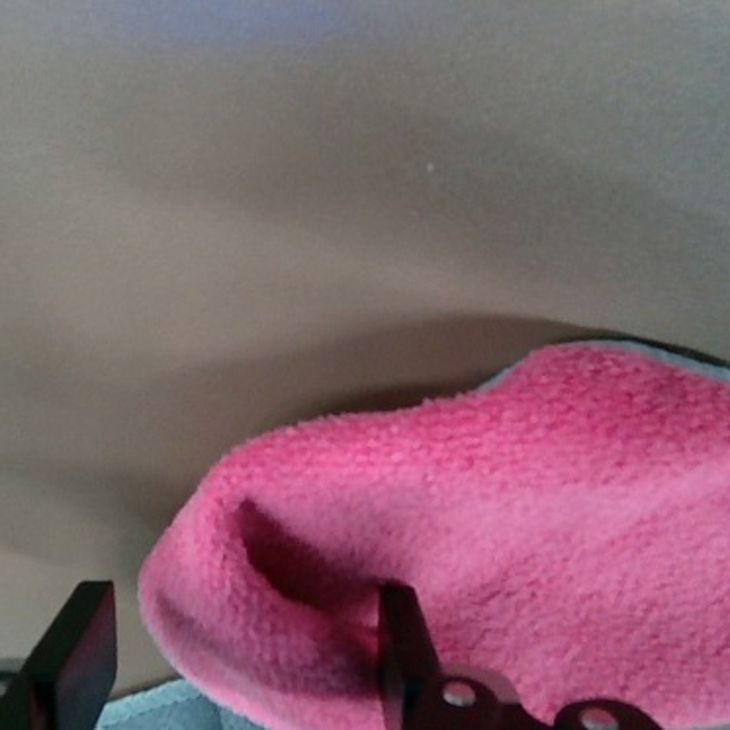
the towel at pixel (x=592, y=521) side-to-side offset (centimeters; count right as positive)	+6.4
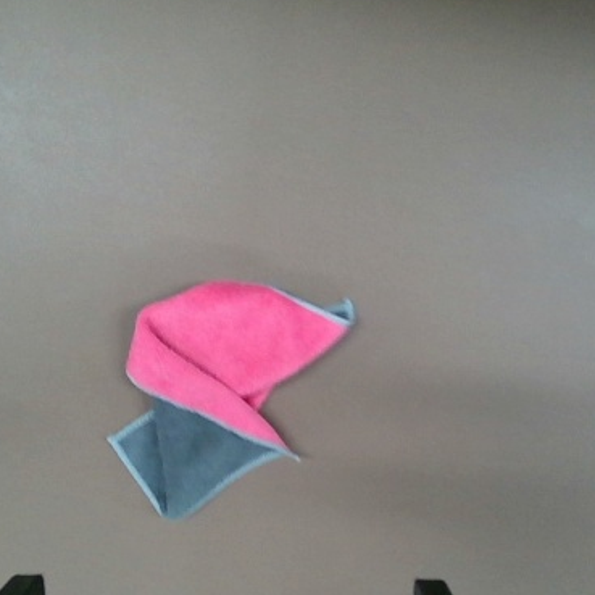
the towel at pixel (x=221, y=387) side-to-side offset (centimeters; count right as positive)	-3.1
